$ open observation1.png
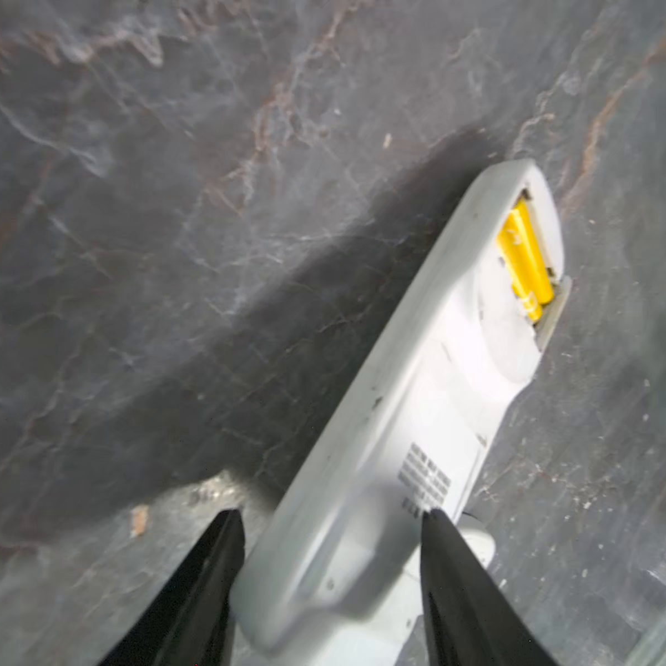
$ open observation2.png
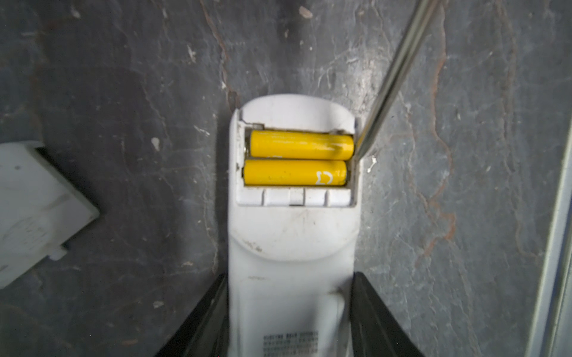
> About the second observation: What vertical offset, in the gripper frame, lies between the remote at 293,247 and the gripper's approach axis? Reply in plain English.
In the end effector frame, the vertical misalignment between the approach axis and the remote at 293,247 is 1.1 inches up.
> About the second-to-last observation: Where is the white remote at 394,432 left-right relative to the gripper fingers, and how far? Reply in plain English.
The sideways correction needed to align the end effector with the white remote at 394,432 is 0.6 inches to the right.
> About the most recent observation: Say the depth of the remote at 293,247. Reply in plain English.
The camera sees the remote at 293,247 at a depth of 3.1 inches.
